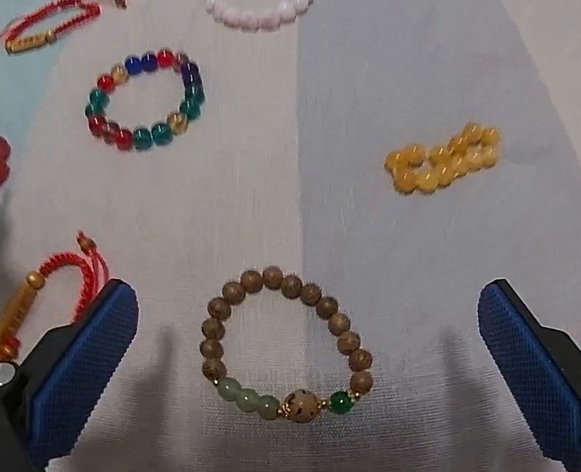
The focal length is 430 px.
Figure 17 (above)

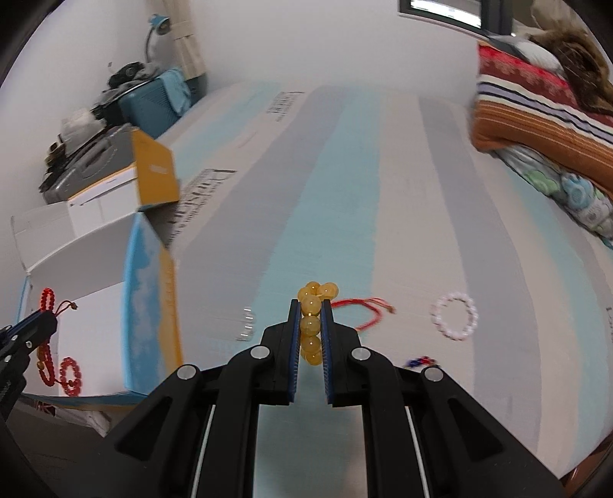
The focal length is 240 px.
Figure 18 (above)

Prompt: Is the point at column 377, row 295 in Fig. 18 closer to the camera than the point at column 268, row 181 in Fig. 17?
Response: no

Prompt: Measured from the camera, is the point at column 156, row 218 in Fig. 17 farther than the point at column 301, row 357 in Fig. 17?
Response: yes

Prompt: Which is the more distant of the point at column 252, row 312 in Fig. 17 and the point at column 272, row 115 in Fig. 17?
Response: the point at column 272, row 115 in Fig. 17

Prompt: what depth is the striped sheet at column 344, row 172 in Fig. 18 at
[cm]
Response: 49.3 cm

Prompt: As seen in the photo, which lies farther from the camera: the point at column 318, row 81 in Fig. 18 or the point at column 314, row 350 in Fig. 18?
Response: the point at column 318, row 81 in Fig. 18

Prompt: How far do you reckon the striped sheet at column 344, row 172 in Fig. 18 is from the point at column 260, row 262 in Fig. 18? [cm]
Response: 28.3 cm

